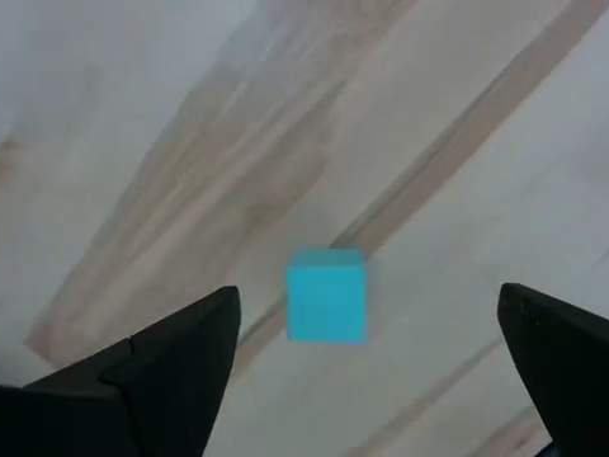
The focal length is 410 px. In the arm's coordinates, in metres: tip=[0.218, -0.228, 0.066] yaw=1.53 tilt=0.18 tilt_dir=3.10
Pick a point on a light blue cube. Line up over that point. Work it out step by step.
Light blue cube: at (327, 296)
Going straight down, the gripper lands at: (359, 264)
Gap right in the image ≈ -0.012 m
Gap up in the image ≈ -0.012 m
Image right, in the arm's axes = (cos(yaw), sin(yaw)) = (cos(1.53), sin(1.53)) = (0.041, 0.999)
Image up, in the arm's axes = (-sin(yaw), cos(yaw)) = (-0.999, 0.041)
Move = gap right × image right + gap up × image up = -0.012 × (0.041, 0.999) + (-0.012) × (-0.999, 0.041) = (0.011, -0.012) m
New position = tip + move = (0.218, -0.228) + (0.011, -0.012) = (0.229, -0.240) m
Length of the move = √(0.011² + (-0.012)²) = 0.016 m
Lined up already (within 0.02 m)? 0.016 < 0.02, so yes
